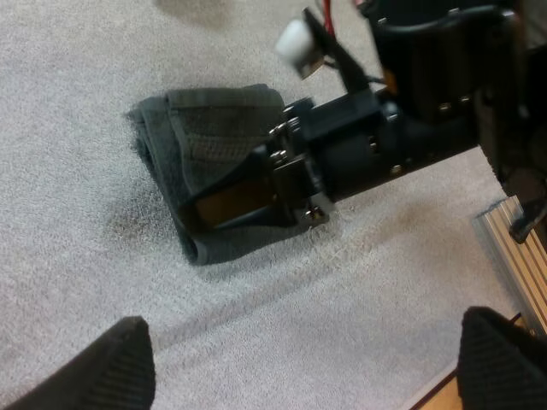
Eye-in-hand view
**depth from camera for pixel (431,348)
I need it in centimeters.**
Close to 53.8 centimeters.

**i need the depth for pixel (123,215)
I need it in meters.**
Approximately 0.415 meters.

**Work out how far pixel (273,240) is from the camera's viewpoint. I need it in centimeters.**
It's about 47.5 centimeters away.

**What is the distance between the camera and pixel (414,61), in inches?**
It's about 10.2 inches away.

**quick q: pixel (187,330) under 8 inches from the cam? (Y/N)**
N

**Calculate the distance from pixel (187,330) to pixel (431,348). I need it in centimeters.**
They're about 26.4 centimeters apart.

